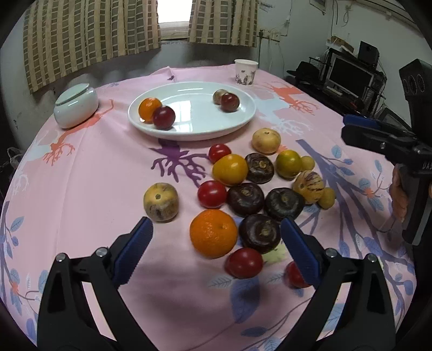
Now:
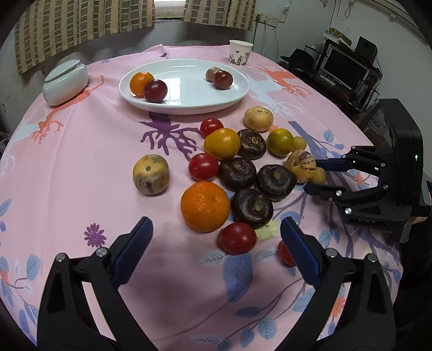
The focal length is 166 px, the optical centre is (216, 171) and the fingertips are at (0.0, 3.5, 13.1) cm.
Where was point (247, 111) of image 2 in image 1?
[254, 134]
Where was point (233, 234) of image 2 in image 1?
[241, 260]
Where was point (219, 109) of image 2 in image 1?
[227, 133]
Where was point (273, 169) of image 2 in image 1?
[281, 192]
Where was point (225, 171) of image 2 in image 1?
[233, 197]
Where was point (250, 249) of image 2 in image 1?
[257, 273]
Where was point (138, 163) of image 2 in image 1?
[148, 191]
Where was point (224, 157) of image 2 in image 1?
[232, 183]
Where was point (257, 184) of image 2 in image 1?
[265, 209]
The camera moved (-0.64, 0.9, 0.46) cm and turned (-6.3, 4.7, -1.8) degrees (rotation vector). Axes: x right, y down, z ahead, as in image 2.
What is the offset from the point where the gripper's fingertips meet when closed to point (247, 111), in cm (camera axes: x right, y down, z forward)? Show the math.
Same point in image 1: (254, 134)
Lens distortion: small
Without the rotation = (254, 134) rotated by (6.3, -4.7, 1.8) degrees = (242, 116)
Parallax in x = 242 - 247 = -5 px, too small to triangulate
Depth ≈ 24.4 cm
Right of the camera ≈ 4.8 cm
Down from the camera ≈ -9.3 cm
From the fingertips = (right, down, depth) - fingertips = (4.8, -9.3, 24.4) - (0.0, 3.5, 13.1) = (4.8, -12.8, 11.3) cm
Between the fingers? no
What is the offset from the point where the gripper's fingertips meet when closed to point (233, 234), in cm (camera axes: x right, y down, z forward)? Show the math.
Same point in image 1: (241, 260)
Lens distortion: too large to triangulate
Depth ≈ 12.8 cm
Right of the camera ≈ 1.5 cm
Down from the camera ≈ 5.2 cm
From the fingertips = (right, down, depth) - fingertips = (1.5, 5.2, 12.8) - (0.0, 3.5, 13.1) = (1.5, 1.7, -0.3) cm
Between the fingers? maybe
